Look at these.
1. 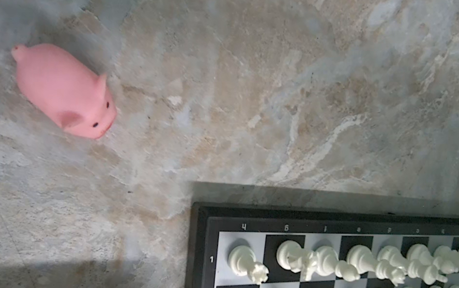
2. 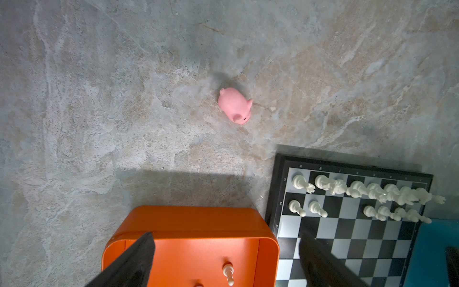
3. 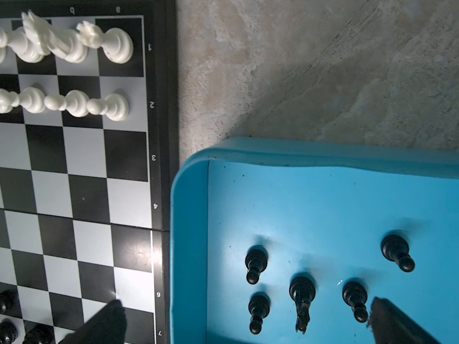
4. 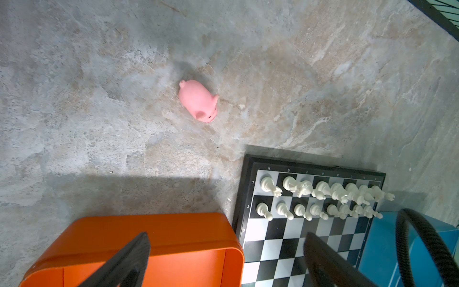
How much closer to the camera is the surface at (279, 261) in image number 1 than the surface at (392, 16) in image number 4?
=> 47 mm
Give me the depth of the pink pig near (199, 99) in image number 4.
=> 164 mm
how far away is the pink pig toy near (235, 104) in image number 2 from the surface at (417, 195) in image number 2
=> 307 mm
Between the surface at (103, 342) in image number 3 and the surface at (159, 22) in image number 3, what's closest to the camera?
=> The surface at (103, 342) in image number 3
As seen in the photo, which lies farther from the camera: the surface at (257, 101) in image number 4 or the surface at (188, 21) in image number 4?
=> The surface at (257, 101) in image number 4
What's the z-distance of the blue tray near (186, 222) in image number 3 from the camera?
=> 139 mm
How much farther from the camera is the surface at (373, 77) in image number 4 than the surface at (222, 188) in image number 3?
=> 94 mm
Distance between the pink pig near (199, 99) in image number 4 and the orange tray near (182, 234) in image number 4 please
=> 132 mm
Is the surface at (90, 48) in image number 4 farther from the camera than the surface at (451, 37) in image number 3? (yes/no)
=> Yes
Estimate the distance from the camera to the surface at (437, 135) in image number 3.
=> 137 mm
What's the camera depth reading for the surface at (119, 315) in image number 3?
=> 93 mm
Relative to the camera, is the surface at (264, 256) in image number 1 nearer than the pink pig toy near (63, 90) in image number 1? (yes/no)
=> No
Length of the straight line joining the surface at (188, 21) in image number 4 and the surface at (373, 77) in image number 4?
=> 300 mm
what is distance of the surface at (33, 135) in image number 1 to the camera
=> 175 mm
